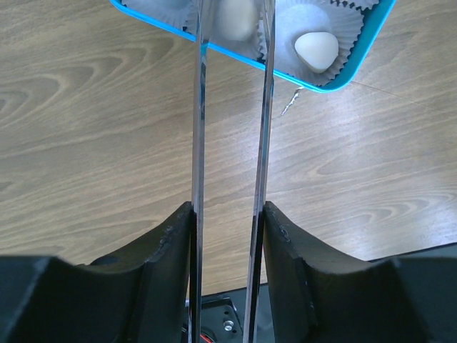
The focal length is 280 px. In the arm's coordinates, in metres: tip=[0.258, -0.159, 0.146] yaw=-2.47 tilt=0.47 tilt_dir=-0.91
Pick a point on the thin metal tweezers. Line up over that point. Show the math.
Thin metal tweezers: pixel (196, 259)
Spot straight below the gripper: (227, 135)
Gap right in the picture ≈ -0.015 m
Gap up in the picture ≈ -0.015 m
Picture right, in the arm's axes = (cos(yaw), sin(yaw)) = (cos(-2.47), sin(-2.47)) = (-0.783, -0.622)
Picture up, in the arm's axes = (-sin(yaw), cos(yaw)) = (0.622, -0.783)
Move = gap right * picture right + gap up * picture up = -0.015 * (-0.783, -0.622) + (-0.015) * (0.622, -0.783) = (0.002, 0.021) m
Target = tip + move = (0.258, -0.159) + (0.002, 0.021) = (0.260, -0.138) m
Length of the move = sqrt(0.002^2 + 0.021^2) = 0.021 m
Already lined up (within 0.02 m)? 0.021 >= 0.02, so no
